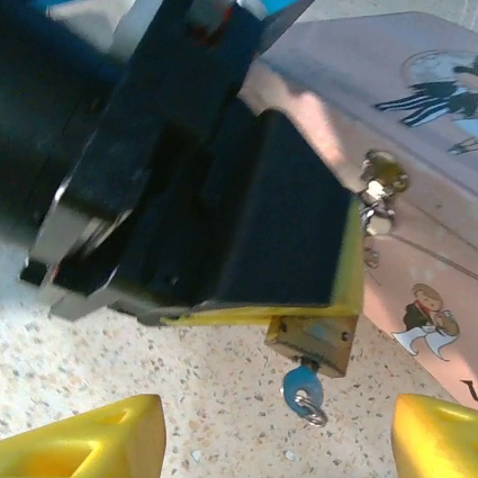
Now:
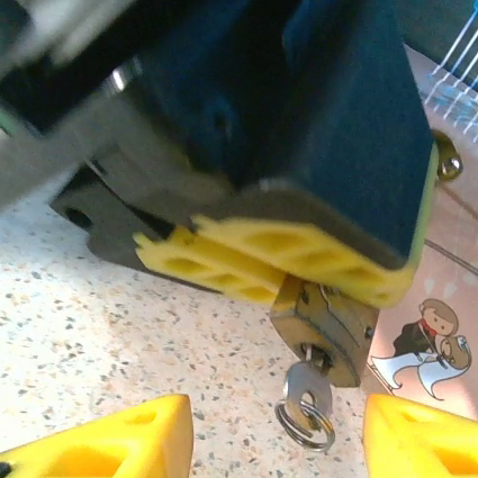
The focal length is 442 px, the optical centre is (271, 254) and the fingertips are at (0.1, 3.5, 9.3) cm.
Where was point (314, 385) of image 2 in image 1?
[306, 383]
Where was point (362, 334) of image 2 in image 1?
[339, 339]
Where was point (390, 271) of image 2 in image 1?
[325, 308]
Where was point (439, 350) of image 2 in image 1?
[435, 322]
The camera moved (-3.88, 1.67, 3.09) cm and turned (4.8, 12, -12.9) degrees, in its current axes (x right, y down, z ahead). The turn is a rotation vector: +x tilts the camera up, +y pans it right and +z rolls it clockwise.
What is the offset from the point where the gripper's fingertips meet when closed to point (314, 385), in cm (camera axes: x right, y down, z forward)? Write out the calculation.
Same point in image 1: (306, 383)
Lens distortion: small
Corrected for the turn = (306, 383) rotated by (-4.8, -12, 12.9) degrees = (178, 420)
Parallax in x = 178 - 314 = -136 px
Pixels from centre = 178 - 271 = -93 px
Depth = (focal length * move right - pixels from centre * move ahead) / parallax = (442 * (-3.88) - (-93) * 3.09) / (-136) = (-1714.96 - (-287.37)) / (-136) = -1427.59 / (-136) = 10.5 cm
Right of the camera = (x - centre x) * depth / focal length = (314 - 271) * 10.5 / 442 = 1.0 cm
Down from the camera = (y - centre y) * depth / focal length = (385 - 254) * 10.5 / 442 = 3.1 cm
Offset = (right, down, depth) - fingertips = (1.0, 3.1, 10.5) - (0.1, 3.5, 9.3) = (0.9, -0.4, 1.2) cm
Between the fingers? maybe
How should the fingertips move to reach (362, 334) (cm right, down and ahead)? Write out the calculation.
Same point in image 1: (339, 339)
Lens distortion: small
Corrected for the turn = (339, 339) rotated by (-4.8, -12, 12.9) degrees = (222, 380)
Parallax in x = 222 - 362 = -140 px
Pixels from centre = 222 - 271 = -49 px
Depth = (focal length * move right - pixels from centre * move ahead) / parallax = (442 * (-3.88) - (-49) * 3.09) / (-140) = (-1714.96 - (-151.41)) / (-140) = -1563.55 / (-140) = 11.2 cm
Right of the camera = (x - centre x) * depth / focal length = (362 - 271) * 11.2 / 442 = 2.3 cm
Down from the camera = (y - centre y) * depth / focal length = (334 - 254) * 11.2 / 442 = 2.0 cm
Offset = (right, down, depth) - fingertips = (2.3, 2.0, 11.2) - (0.1, 3.5, 9.3) = (2.2, -1.5, 1.9) cm
Between the fingers? no
